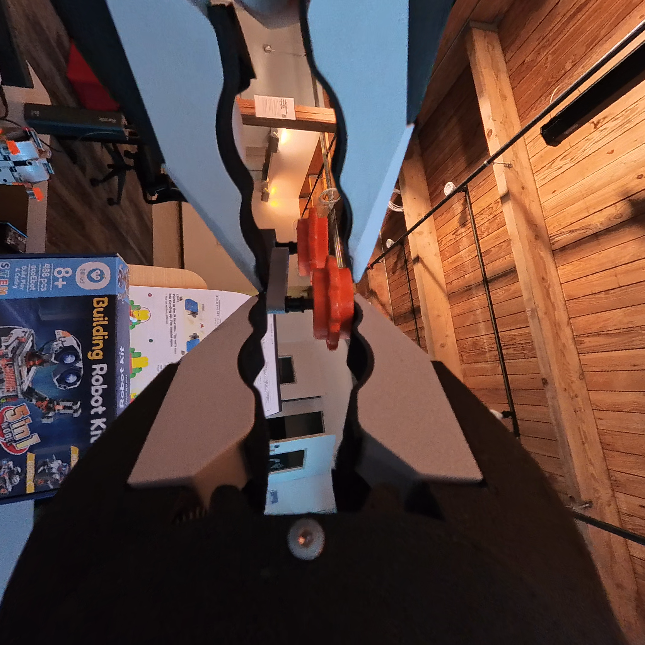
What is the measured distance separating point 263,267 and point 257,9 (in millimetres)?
82

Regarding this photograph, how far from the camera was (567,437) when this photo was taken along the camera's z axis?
2.129 m

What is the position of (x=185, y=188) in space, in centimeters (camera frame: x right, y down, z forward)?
(-4.6, -4.4, 10.0)

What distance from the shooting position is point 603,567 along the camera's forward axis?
2.011 metres

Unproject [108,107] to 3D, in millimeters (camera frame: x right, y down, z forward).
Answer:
(-1804, -1795, 2517)

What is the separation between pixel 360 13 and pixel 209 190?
62 millimetres

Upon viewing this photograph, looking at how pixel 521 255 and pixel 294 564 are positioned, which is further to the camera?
pixel 521 255

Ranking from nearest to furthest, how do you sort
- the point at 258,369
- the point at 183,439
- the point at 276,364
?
the point at 183,439 → the point at 258,369 → the point at 276,364

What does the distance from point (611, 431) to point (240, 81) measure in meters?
2.892

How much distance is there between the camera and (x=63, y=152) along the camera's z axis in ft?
6.968

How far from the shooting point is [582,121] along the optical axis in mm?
1807

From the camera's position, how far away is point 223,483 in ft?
0.217

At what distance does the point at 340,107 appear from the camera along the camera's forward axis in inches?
3.50

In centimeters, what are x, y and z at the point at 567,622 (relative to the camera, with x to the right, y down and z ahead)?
(3.4, 4.2, 4.5)

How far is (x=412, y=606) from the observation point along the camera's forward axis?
4.4cm

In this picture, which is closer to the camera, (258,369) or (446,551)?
(446,551)

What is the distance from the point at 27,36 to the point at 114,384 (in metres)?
2.724

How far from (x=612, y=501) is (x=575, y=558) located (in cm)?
298.6

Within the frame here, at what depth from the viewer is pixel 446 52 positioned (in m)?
2.888

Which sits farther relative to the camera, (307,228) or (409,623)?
(307,228)

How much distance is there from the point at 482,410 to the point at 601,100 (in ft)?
7.973

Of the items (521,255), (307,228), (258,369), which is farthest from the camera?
(521,255)

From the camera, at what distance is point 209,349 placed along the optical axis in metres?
0.097
